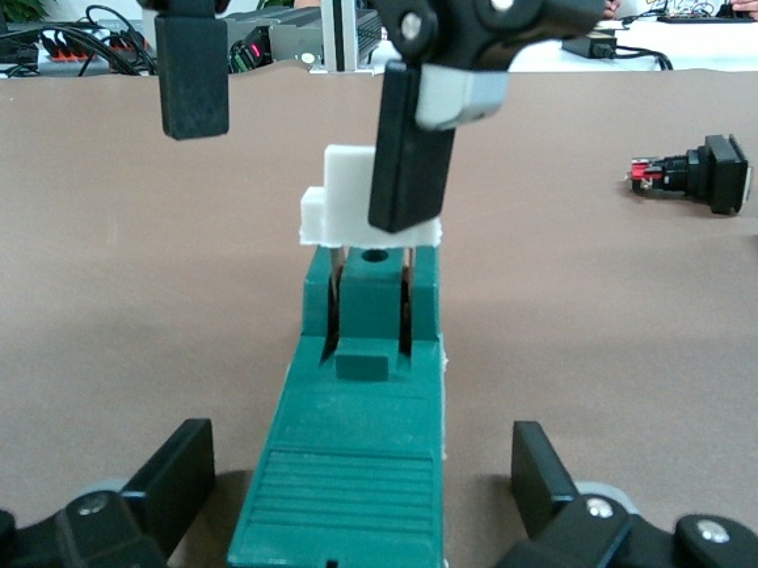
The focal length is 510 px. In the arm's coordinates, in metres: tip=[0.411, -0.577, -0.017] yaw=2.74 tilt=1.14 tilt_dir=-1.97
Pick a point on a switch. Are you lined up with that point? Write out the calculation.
Switch: pixel (352, 463)
Going straight down, the gripper lands at: (363, 451)
Error right in the image ≈ 0.000 m
Error up in the image ≈ -0.034 m
Image right, in the arm's axes = (cos(yaw), sin(yaw)) = (cos(2.74), sin(2.74)) = (-0.920, 0.391)
Image up, in the arm's axes = (-sin(yaw), cos(yaw)) = (-0.391, -0.920)
Move = error right · image right + error up · image up = 0.000 · (-0.920, 0.391) + (-0.034) · (-0.391, -0.920) = (0.013, 0.031) m
Goal = tip + move = (0.411, -0.577) + (0.013, 0.031) = (0.424, -0.546) m
Length of the move = √(0.013² + 0.031²) = 0.034 m
Lined up (within 0.02 m)? 0.034 ≥ 0.02, so no
